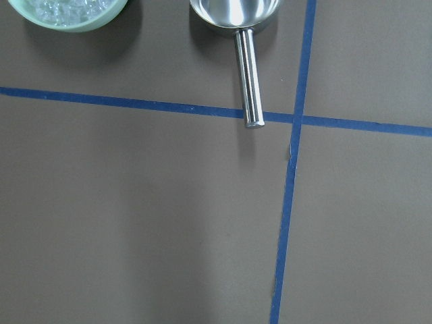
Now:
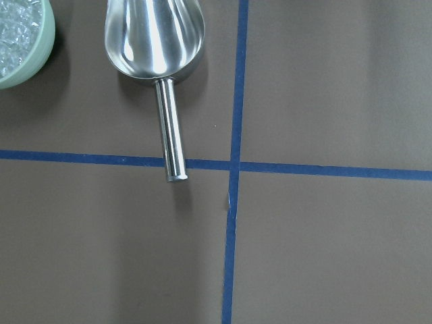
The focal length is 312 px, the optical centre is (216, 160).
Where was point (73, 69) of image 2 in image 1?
[146, 17]
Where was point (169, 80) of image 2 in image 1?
[249, 31]
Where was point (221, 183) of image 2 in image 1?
[284, 134]
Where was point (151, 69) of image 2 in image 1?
[228, 20]
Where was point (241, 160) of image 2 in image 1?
[304, 114]
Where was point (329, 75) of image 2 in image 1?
[394, 37]
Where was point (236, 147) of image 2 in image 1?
[300, 101]
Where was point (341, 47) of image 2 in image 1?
[408, 10]
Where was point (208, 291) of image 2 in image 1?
[266, 232]
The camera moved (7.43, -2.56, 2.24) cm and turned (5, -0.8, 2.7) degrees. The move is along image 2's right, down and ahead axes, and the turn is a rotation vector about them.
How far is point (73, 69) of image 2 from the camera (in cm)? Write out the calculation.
Match in image 1: (146, 17)
Lens distortion: small
Without the rotation = (146, 17) rotated by (-5, 0.8, -2.7) degrees = (147, 52)
Shift in x = 147 - 73 = 74 px
Pixels from centre = 147 - 216 = -69 px
Depth = (focal length * move right - pixels from centre * move ahead) / shift = (312 * 7.43 - (-69) * 2.24) / 74 = (2318.16 - (-154.56)) / 74 = 2472.72 / 74 = 33.4 cm
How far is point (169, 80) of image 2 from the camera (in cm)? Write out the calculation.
Match in image 1: (249, 31)
Lens distortion: small
Without the rotation = (249, 31) rotated by (-5, 0.8, -2.7) degrees = (247, 60)
Shift in x = 247 - 169 = 78 px
Pixels from centre = 247 - 216 = 31 px
Depth = (focal length * move right - pixels from centre * move ahead) / shift = (312 * 7.43 - 31 * 2.24) / 78 = (2318.16 - 69.44) / 78 = 2248.72 / 78 = 28.8 cm
